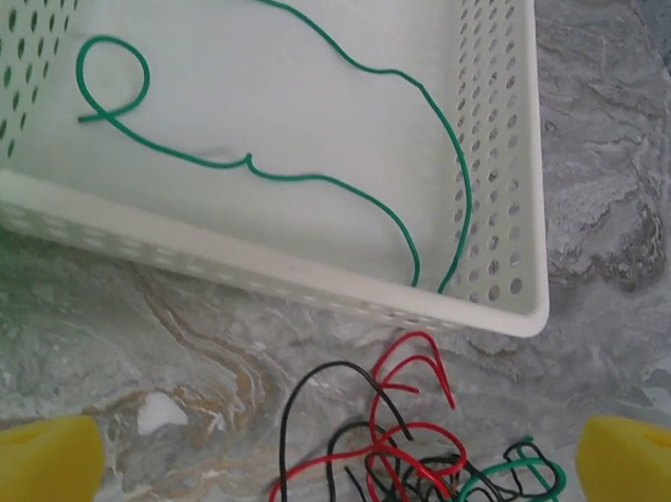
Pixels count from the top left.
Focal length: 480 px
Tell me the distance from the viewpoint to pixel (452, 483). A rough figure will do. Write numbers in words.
ten inches
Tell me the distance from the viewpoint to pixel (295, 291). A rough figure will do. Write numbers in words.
nine inches
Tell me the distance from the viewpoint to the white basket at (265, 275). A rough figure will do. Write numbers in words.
seven inches
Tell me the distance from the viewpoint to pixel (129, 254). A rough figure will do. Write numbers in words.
nine inches
